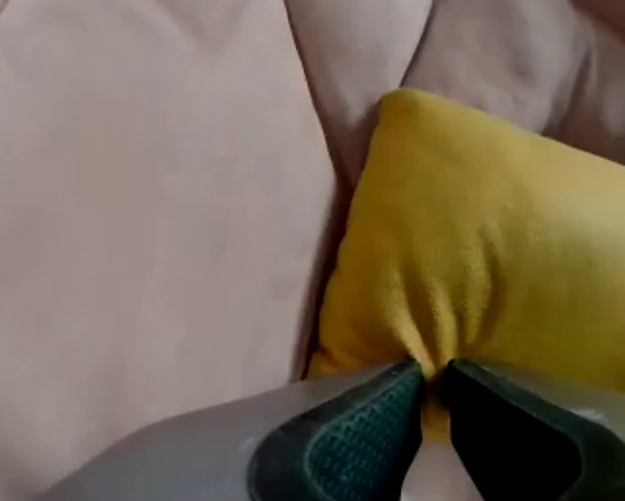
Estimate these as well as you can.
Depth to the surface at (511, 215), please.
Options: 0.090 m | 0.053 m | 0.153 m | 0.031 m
0.090 m
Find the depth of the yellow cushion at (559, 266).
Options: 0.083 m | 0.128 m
0.083 m
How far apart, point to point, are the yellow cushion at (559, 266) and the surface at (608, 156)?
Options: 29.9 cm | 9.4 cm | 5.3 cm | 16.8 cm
16.8 cm
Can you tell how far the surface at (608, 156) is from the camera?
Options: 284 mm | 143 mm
143 mm
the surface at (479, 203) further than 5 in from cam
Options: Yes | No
No
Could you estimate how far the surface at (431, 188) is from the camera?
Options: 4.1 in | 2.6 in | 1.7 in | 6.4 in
4.1 in
